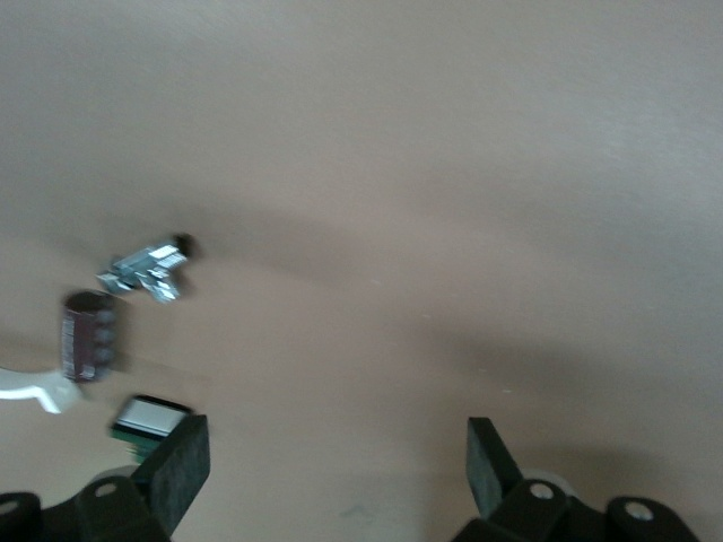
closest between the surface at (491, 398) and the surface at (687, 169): the surface at (687, 169)
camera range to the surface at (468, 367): 310mm
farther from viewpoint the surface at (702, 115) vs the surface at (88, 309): the surface at (88, 309)
